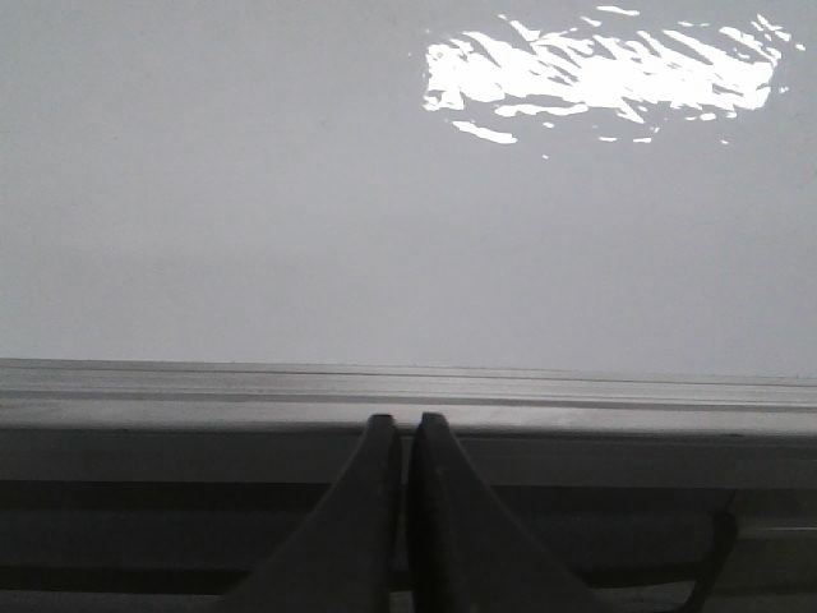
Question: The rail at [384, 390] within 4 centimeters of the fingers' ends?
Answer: No

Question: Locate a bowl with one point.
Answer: Bowl not visible

